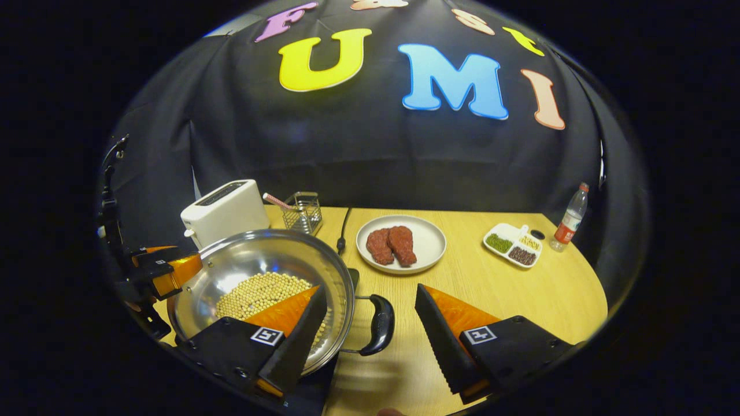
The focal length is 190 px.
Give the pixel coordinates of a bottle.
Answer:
(569, 218)

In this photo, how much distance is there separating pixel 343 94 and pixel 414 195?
1.452 ft

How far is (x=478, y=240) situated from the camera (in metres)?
0.432

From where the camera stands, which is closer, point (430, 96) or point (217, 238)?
point (217, 238)

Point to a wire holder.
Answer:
(303, 212)

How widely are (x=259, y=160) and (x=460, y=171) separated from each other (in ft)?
2.291

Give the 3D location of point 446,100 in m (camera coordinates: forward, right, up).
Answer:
(0.431, 0.230, 0.386)

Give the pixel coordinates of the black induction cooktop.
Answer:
(351,278)

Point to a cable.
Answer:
[341,240]

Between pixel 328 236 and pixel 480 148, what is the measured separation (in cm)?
55.7

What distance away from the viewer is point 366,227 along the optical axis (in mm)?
462

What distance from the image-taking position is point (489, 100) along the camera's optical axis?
39.6 centimetres

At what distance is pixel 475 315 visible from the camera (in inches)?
3.34

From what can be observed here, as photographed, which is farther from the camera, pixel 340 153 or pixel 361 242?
pixel 340 153

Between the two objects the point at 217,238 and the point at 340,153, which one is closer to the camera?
the point at 217,238

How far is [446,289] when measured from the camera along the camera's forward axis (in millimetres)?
306

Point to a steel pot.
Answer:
[231,271]

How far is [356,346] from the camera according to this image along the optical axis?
0.207m

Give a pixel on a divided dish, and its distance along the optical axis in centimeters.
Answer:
(513, 245), 36.5 centimeters

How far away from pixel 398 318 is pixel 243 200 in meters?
0.434

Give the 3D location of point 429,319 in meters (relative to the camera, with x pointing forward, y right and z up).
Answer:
(0.103, 0.040, -0.084)

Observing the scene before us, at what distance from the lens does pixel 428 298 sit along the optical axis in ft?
0.380

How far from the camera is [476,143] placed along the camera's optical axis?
1.588 feet
